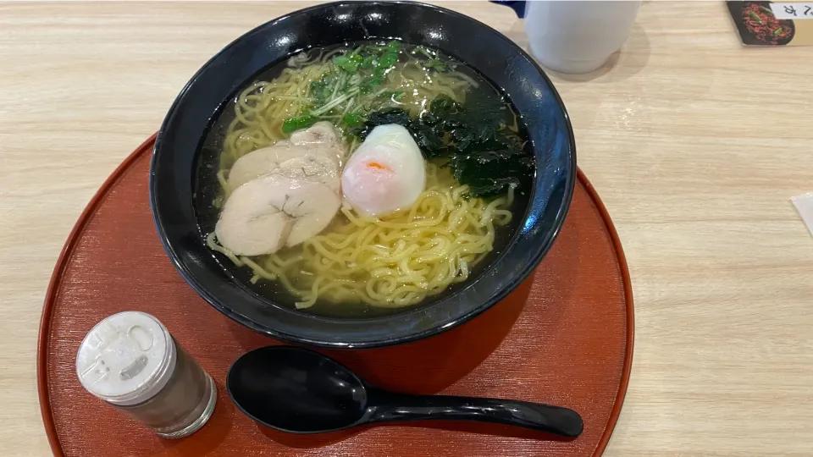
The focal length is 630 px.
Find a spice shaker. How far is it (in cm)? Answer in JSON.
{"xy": [146, 374], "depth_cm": 26.5}
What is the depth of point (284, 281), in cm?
32.8
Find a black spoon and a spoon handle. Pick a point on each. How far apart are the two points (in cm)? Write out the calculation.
Black spoon: at (358, 402), depth ≈ 30.4 cm
Spoon handle: at (477, 412), depth ≈ 29.4 cm
Offset across the image ≈ 5.6 cm
Depth offset = 30.4 - 29.4 = 1.0 cm
Total distance = √(offset across the image² + depth offset²) = √(5.6² + 1.0²) = 5.7 cm
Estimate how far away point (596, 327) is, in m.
0.329
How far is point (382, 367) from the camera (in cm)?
32.1
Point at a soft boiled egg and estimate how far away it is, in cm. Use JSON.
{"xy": [384, 172], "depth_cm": 35.2}
